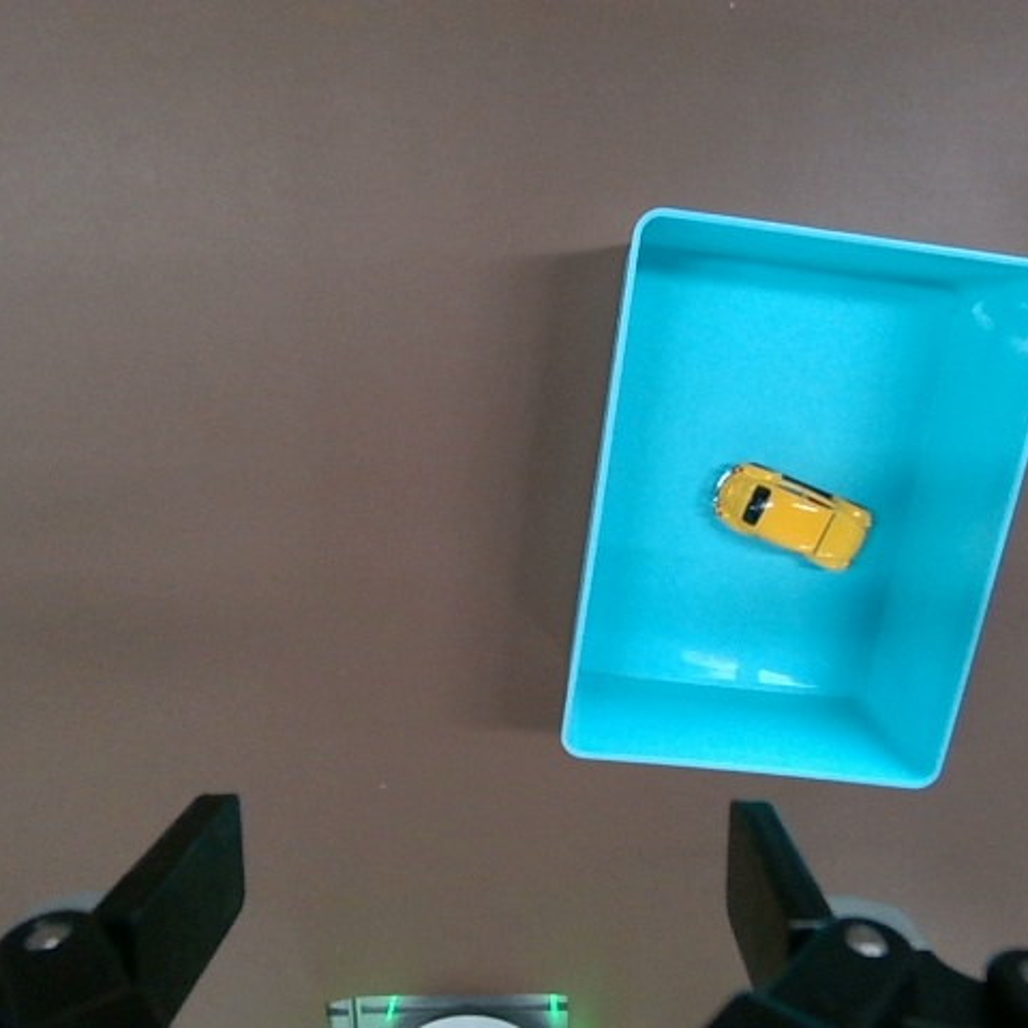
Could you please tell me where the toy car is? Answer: The toy car is inside the blue bin.
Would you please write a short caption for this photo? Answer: A gripper's view of a toy car in a bin
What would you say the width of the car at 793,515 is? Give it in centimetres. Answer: ~4.3 cm
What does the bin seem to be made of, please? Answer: It seems to be made of smooth, glossy plastic.
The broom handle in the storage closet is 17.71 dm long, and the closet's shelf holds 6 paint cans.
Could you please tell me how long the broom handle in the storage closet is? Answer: The broom handle is 17.71 dm long.
